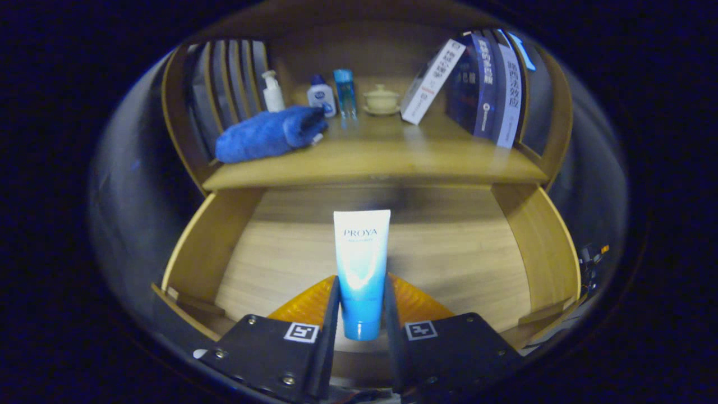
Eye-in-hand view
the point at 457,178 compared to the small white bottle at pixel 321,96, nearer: The point at 457,178
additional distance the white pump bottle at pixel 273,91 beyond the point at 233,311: 11 centimeters
